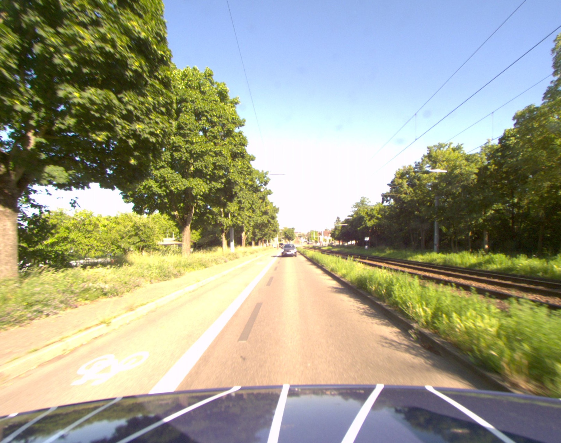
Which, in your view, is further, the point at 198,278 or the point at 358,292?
the point at 198,278

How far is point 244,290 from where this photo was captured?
33.1 ft

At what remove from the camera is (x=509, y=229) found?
30.2 m

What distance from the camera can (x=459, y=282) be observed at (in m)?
10.5

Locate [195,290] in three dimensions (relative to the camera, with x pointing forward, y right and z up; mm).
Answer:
(10305, -3188, -2593)

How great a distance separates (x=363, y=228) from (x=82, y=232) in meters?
63.8

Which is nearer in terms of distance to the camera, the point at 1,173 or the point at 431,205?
the point at 1,173

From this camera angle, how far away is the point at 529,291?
813cm

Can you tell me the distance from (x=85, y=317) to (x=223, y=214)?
888 inches

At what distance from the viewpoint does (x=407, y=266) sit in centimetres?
1898

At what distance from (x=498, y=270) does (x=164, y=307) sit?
1452 cm

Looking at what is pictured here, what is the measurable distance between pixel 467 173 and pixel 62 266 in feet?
96.7

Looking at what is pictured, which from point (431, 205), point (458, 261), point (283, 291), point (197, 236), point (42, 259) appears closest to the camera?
point (283, 291)

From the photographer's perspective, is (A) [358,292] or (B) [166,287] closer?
(A) [358,292]

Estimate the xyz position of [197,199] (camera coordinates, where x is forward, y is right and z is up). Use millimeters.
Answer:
(17846, -5188, 1298)

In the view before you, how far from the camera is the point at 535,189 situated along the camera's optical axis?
1736 centimetres

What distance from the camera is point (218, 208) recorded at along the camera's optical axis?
87.2ft

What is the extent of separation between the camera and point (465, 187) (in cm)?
2583

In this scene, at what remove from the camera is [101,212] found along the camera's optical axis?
4961 cm

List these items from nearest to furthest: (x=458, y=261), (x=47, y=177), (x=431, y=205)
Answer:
1. (x=47, y=177)
2. (x=458, y=261)
3. (x=431, y=205)

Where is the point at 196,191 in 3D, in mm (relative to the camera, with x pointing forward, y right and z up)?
(15340, -4536, 1585)

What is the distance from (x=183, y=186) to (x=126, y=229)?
4057 centimetres

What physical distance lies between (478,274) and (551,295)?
4.32 m
